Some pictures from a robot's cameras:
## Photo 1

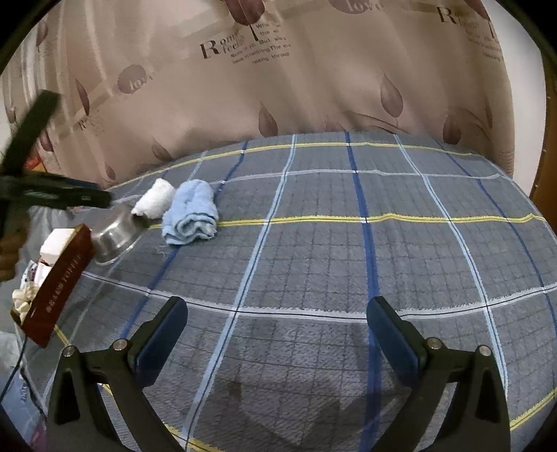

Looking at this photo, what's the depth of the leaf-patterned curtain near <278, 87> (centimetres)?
33.8
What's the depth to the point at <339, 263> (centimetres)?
17.4
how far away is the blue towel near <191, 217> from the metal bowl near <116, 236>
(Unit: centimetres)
15.0
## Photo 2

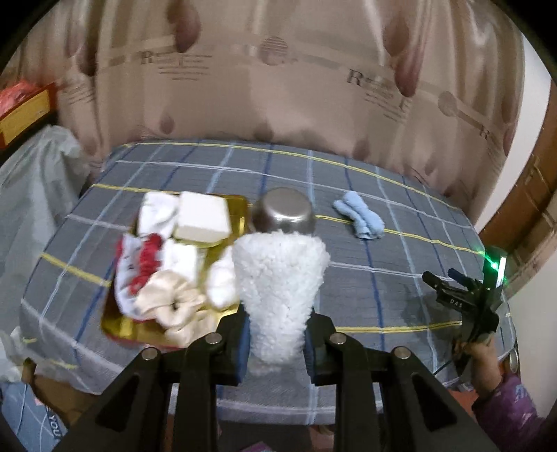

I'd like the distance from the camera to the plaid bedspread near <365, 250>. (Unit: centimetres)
36.3
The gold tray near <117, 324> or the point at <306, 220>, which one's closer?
gold tray near <117, 324>
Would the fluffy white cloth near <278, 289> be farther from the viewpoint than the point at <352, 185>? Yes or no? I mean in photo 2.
No.
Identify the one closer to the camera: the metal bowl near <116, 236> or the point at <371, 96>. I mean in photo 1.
metal bowl near <116, 236>
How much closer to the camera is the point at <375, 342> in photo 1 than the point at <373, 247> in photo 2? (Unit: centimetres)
25.6
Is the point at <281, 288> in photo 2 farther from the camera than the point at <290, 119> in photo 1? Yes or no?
No.
